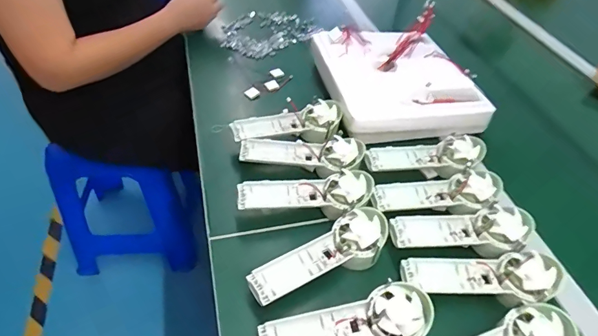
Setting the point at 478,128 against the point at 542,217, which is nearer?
the point at 478,128

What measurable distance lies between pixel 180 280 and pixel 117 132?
49.4 centimetres

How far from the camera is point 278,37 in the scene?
33.42 inches

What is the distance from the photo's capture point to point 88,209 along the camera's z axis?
117.7 centimetres

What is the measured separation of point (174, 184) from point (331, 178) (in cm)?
72.2

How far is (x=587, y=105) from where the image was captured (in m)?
0.83

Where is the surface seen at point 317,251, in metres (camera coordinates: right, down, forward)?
(0.023, 0.100, 0.474)

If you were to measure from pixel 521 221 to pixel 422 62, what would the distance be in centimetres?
35.0

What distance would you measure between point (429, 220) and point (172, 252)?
3.071ft

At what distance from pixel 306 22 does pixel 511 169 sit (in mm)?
621

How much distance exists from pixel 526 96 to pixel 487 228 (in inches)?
24.95

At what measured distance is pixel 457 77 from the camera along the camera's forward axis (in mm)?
694

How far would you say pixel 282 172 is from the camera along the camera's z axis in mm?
586

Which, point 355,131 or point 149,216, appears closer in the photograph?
point 355,131

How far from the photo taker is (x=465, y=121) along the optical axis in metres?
0.63

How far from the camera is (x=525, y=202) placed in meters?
0.98

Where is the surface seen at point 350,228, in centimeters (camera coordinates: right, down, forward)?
(6.3, 7.3, 47.8)

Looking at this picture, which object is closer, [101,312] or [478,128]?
[478,128]

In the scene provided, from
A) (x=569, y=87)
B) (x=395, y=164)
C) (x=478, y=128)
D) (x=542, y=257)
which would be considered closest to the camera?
(x=542, y=257)

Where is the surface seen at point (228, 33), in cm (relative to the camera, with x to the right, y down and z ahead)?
(-15.3, -29.1, 85.8)

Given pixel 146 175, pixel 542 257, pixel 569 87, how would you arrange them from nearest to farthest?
1. pixel 542 257
2. pixel 569 87
3. pixel 146 175

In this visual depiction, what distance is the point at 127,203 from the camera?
117.4 cm

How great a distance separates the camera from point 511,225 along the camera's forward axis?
492 mm
